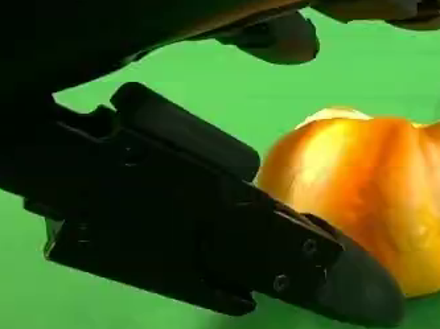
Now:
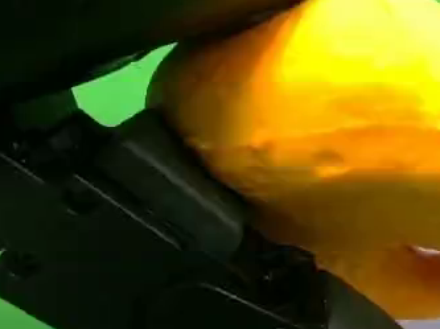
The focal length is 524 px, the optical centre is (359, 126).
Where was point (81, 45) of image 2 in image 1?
on the gripper
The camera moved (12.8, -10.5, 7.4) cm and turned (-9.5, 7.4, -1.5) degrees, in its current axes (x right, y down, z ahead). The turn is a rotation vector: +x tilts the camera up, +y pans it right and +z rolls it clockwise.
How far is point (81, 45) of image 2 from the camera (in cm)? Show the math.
In image 1: it moves with the camera, so can't triangulate
Depth ~ 6.0 cm
